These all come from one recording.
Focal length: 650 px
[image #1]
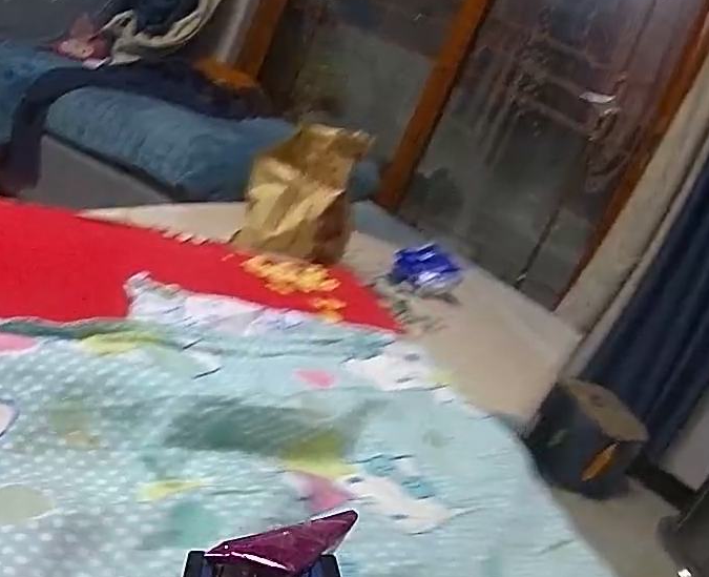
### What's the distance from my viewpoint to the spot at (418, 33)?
It's about 2.40 m away.

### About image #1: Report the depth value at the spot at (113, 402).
It's about 0.26 m away.

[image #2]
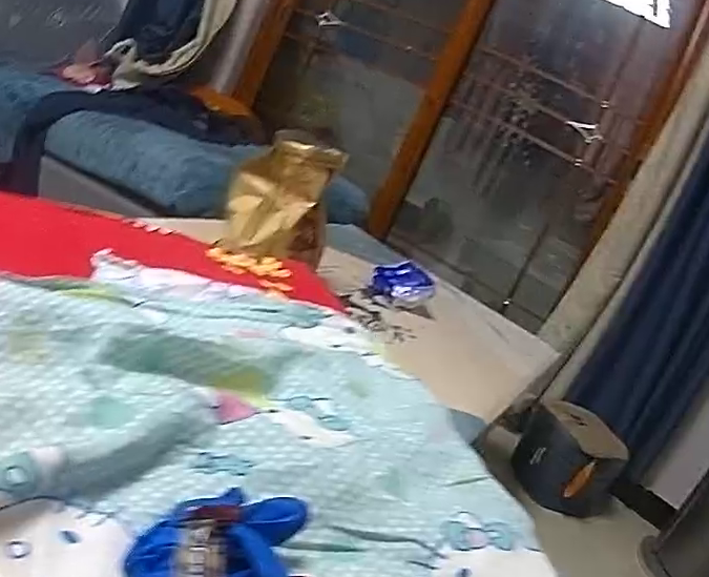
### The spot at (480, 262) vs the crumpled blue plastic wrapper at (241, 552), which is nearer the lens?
Going with the crumpled blue plastic wrapper at (241, 552).

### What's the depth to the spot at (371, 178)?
I'd say 2.63 m.

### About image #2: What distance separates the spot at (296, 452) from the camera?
0.31 m.

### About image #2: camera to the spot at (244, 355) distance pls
It's 0.38 m away.

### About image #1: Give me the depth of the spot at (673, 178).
Maybe 1.81 m.

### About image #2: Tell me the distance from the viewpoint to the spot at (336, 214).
2.12 m, roughly.

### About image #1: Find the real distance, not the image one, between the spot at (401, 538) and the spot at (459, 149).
Approximately 2.32 m.

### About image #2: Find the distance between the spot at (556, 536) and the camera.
1.62 m from the camera.

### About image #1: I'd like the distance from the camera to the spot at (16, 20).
Maybe 2.24 m.

